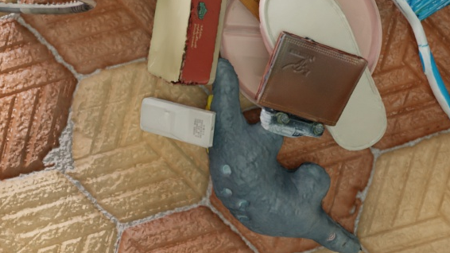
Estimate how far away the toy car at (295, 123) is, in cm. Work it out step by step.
Edge pixels: (259, 115), (322, 134)
True size across the view ≈ 8.8 cm
Size in pixels = sqrt((322 - 259)^2 + (134 - 115)^2) = 66 px
Focal length ≈ 730 px
Distance = focal length * true size / size in pixels = 730 * 8.8 / 66 = 97.3 cm
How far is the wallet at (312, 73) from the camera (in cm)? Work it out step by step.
Edge pixels: (267, 67), (351, 95)
True size across the view ≈ 11.5 cm
Size in pixels = sqrt((351 - 267)^2 + (95 - 67)^2) = 89 px
Distance = focal length * true size / size in pixels = 730 * 11.5 / 89 = 94.3 cm
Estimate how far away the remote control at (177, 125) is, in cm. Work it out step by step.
Edge pixels: (139, 113), (213, 130)
True size across the view ≈ 10.5 cm
Size in pixels = sqrt((213 - 139)^2 + (130 - 113)^2) = 76 px
Distance = focal length * true size / size in pixels = 730 * 10.5 / 76 = 100.9 cm
